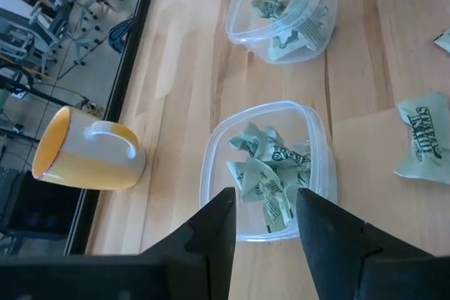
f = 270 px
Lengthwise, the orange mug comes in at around 0.122m.
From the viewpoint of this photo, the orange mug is 0.281m away.
